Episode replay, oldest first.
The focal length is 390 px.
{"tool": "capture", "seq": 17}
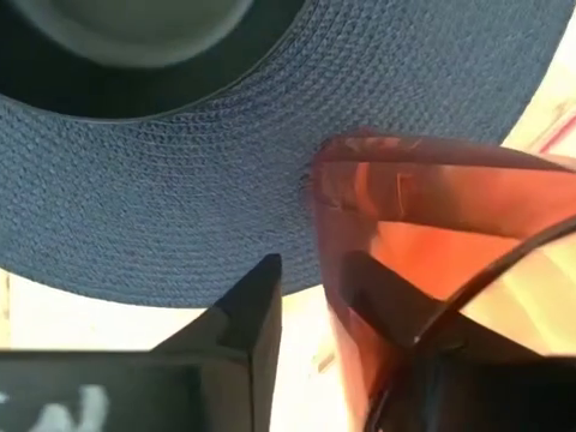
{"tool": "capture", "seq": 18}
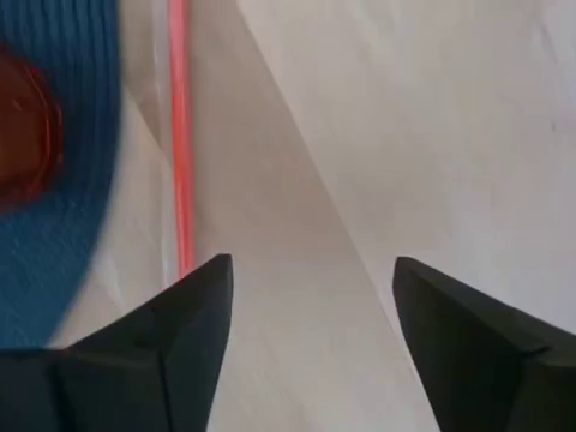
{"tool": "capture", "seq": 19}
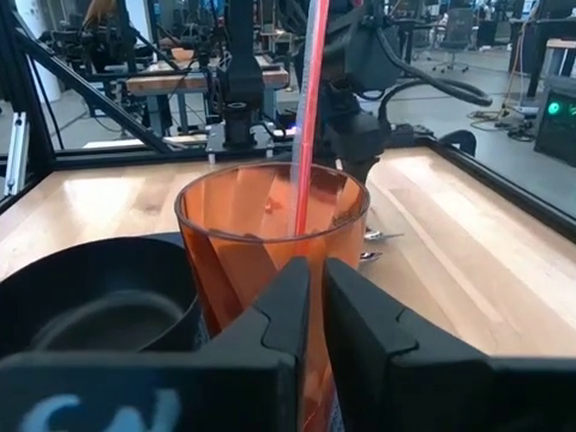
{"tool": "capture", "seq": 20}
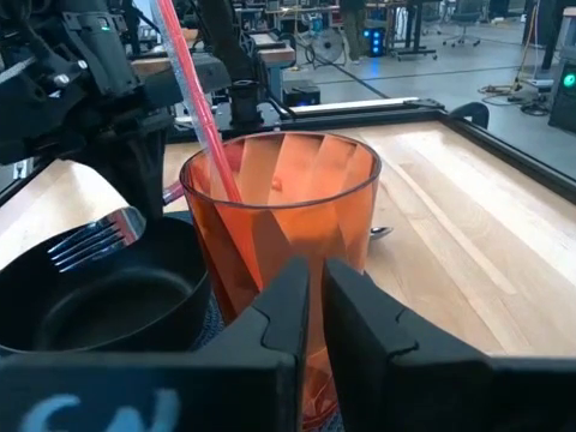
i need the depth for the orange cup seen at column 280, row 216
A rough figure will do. ~5 inches
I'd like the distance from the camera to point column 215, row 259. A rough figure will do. ~6 inches
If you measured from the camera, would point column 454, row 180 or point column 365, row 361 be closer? Point column 365, row 361
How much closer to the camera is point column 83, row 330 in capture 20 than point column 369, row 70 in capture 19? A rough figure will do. 3 inches
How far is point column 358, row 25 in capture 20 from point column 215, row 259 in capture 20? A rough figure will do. ~189 inches
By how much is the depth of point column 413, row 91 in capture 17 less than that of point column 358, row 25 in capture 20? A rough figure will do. 164 inches
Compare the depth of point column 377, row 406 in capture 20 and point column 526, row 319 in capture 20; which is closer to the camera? Point column 377, row 406 in capture 20
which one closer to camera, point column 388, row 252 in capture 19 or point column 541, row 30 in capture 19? Point column 388, row 252 in capture 19
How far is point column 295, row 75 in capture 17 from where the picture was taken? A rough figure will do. ~8 inches
